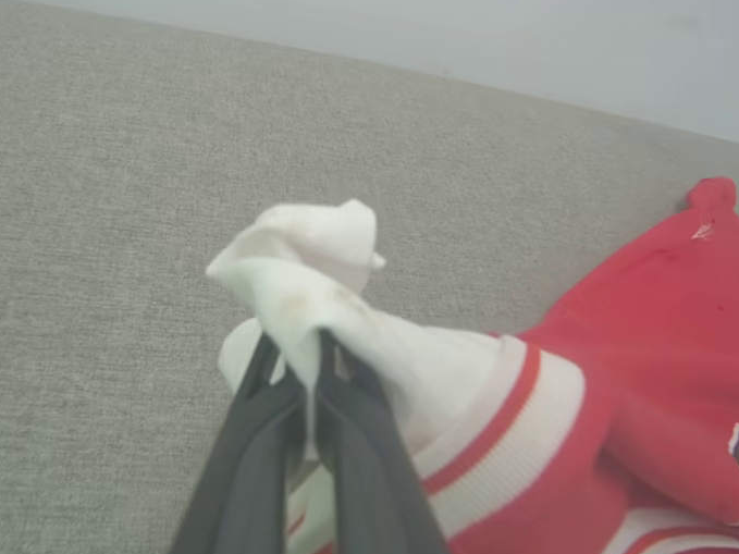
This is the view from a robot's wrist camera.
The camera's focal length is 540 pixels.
- Can you tell how far the white sleeve near (310,259) is from the camera? A rough figure will do. Tell me briefly.
- Roughly 90 mm.
- Which is closer: the spot at (144,208), the spot at (52,380)? Tell me briefly.
- The spot at (52,380) is nearer.
- From where the camera stands, is the spot at (65,199) or the spot at (640,329) closer? Tell me briefly.
- That would be the spot at (65,199).
